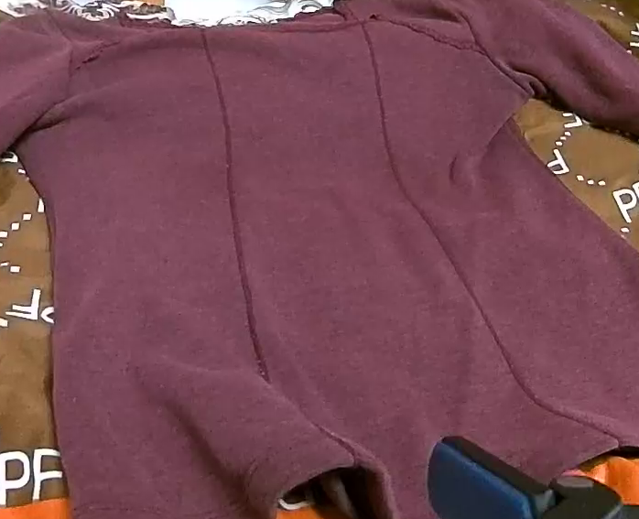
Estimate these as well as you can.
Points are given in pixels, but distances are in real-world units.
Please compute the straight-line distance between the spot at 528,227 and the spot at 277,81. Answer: approximately 21.3cm
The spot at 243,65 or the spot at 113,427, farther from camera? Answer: the spot at 243,65
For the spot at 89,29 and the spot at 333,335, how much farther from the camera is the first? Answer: approximately 17.4cm
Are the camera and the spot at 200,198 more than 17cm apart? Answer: yes
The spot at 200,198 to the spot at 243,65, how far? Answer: approximately 14.6cm
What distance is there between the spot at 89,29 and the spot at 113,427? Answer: approximately 37.2cm
